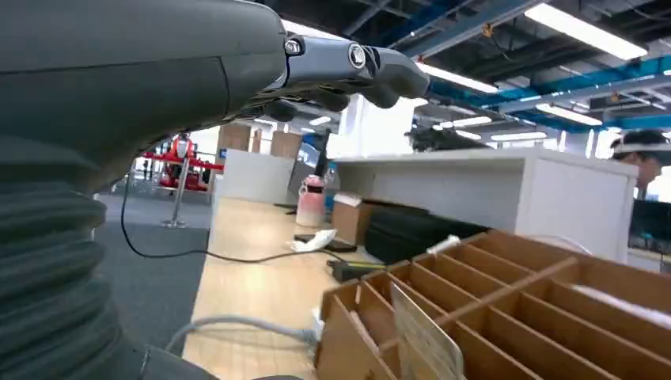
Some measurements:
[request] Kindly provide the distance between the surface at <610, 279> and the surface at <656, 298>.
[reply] 2.3 centimetres
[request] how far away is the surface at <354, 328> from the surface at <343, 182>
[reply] 106.1 centimetres
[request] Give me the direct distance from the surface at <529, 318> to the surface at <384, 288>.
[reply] 10.4 centimetres
